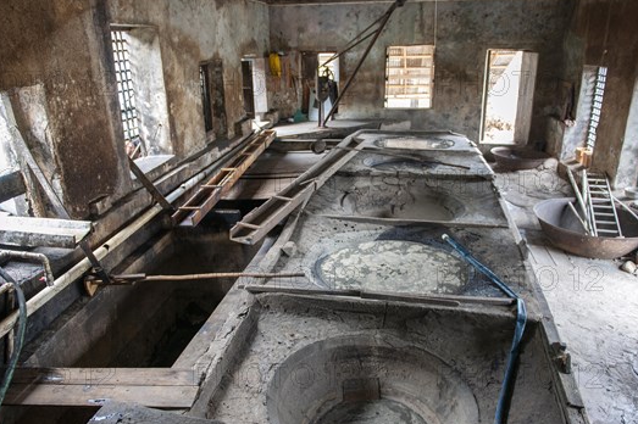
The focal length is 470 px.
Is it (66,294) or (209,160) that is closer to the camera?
(66,294)

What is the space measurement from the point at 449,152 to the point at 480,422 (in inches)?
274

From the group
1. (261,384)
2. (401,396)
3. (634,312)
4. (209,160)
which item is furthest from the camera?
(209,160)

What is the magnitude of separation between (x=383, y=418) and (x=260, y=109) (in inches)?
401

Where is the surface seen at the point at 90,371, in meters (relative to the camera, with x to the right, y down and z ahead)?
(-1.86, 1.30, 3.83)

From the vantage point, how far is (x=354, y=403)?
4633 millimetres

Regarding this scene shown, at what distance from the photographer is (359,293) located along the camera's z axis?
4.81 meters

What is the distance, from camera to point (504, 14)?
13409mm

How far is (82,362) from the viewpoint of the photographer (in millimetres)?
5042

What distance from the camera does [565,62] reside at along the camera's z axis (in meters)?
13.1

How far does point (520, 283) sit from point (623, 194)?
6.26 metres

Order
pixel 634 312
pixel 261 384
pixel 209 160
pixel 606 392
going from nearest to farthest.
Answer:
pixel 261 384
pixel 606 392
pixel 634 312
pixel 209 160

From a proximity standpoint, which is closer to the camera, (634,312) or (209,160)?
(634,312)

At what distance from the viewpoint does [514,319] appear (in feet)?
14.5

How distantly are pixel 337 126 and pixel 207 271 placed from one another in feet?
23.6

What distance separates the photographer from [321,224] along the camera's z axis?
684cm

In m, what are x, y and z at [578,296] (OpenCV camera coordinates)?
(4.17, 1.36, 7.67)

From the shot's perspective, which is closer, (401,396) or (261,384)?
(261,384)

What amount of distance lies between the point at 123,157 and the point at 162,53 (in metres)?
2.08

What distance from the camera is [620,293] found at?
7.68 metres

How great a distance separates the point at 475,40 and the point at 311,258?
10.7 metres

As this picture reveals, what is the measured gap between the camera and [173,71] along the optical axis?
7772mm

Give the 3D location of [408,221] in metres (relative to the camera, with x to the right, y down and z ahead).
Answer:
(1.27, 0.13, 6.79)
